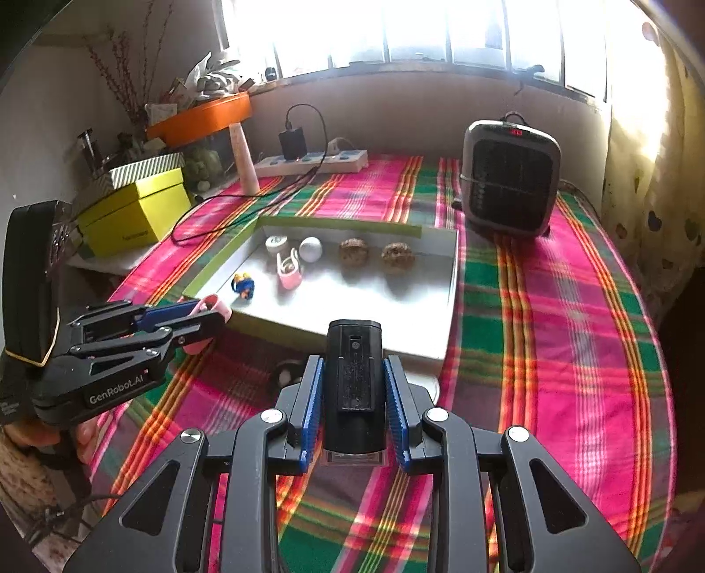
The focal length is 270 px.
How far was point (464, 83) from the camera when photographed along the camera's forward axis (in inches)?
16.18

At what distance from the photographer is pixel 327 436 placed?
9.8 cm

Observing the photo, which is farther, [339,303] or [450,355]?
[339,303]

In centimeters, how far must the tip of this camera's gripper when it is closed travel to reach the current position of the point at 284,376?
6.8

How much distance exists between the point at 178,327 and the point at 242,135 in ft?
1.28

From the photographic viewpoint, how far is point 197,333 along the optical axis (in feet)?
0.50

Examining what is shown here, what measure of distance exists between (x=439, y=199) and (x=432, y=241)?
0.470 ft

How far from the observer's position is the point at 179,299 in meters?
0.29

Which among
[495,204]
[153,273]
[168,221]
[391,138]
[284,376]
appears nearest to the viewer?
[284,376]

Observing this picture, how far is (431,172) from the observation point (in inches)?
17.66

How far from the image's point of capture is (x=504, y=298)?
224 mm

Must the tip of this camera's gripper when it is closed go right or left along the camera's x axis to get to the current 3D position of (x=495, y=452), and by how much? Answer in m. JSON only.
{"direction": "right", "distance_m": 0.042}

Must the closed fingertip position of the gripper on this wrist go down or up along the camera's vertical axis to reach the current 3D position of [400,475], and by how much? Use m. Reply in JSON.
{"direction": "down", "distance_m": 0.075}

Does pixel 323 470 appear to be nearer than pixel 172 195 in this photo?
Yes

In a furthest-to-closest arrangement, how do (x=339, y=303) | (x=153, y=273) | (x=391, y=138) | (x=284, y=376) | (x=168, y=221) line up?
(x=391, y=138) → (x=168, y=221) → (x=153, y=273) → (x=339, y=303) → (x=284, y=376)

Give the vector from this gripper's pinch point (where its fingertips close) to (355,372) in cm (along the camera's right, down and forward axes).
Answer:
(0.1, -0.5, -2.1)

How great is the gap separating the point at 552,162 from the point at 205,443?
0.34 m

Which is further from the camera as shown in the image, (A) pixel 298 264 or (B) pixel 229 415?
(A) pixel 298 264

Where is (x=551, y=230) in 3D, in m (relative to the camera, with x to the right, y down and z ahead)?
(0.278, -0.090, 0.291)

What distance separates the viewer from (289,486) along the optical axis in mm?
140

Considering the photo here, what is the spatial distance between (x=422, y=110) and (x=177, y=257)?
56.7 cm

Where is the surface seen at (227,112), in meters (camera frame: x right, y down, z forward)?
(-0.284, -0.423, 0.474)

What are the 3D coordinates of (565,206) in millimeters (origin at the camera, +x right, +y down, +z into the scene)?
(370, -154, 340)

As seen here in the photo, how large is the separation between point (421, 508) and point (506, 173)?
0.31 metres

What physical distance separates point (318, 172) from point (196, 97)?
1.141 feet

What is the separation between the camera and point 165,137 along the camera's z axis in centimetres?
46.7

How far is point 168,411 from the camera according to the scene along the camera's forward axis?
18.3 centimetres
